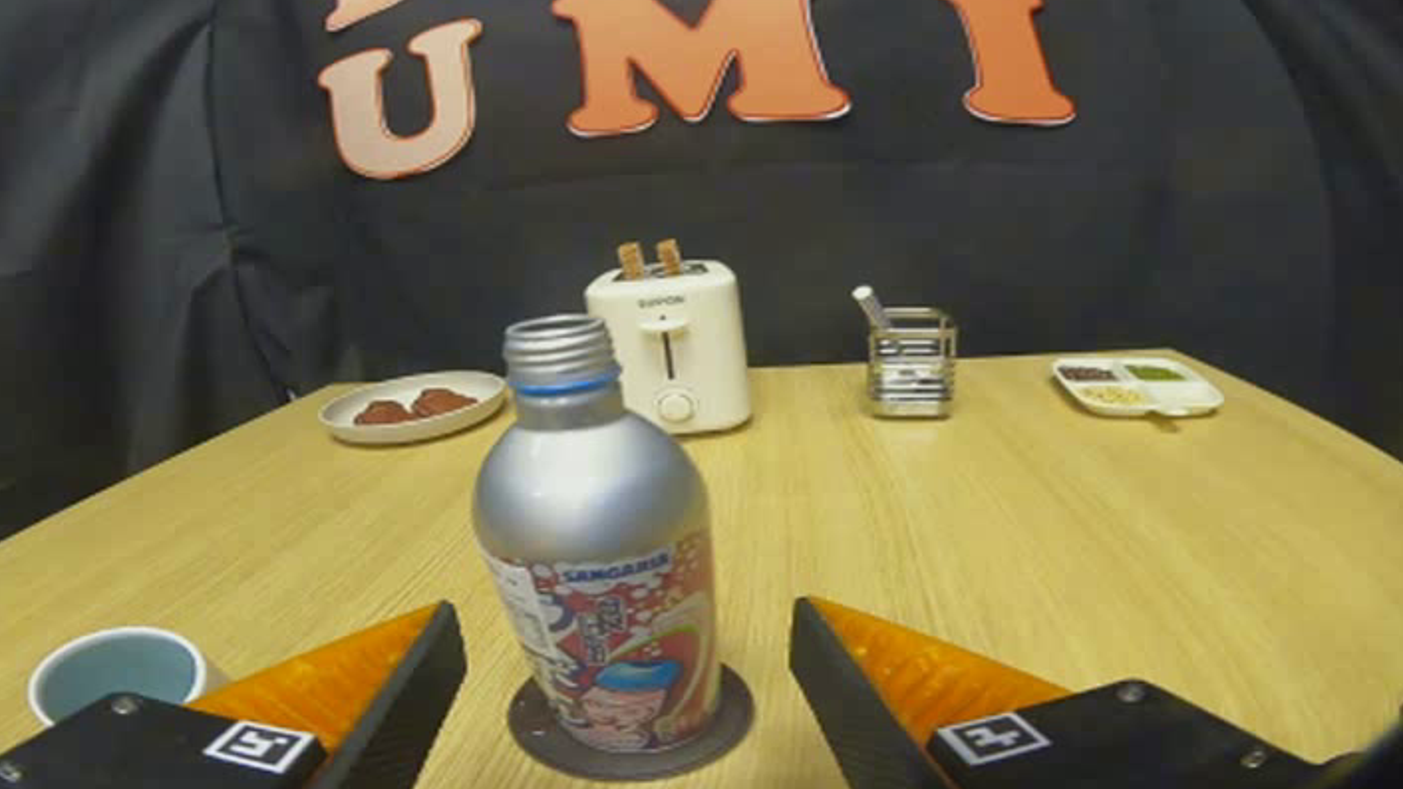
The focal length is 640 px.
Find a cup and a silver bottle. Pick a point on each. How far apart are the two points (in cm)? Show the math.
Cup: pixel (120, 670), depth: about 15.4 cm
Silver bottle: pixel (595, 545), depth: about 17.1 cm
Gap in the image plane: about 18.6 cm
Depth gap = 17.1 - 15.4 = 1.7 cm
Straight-line distance = sqrt(gap in the image plane^2 + depth gap^2) = sqrt(18.6^2 + 1.7^2) = 18.7 cm
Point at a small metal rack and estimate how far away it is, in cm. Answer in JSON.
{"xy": [911, 364], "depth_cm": 53.9}
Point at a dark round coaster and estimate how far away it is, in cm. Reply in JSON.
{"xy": [621, 764], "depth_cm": 20.6}
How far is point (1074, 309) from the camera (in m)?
0.70
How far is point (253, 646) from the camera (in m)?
0.30
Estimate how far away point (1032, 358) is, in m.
0.64
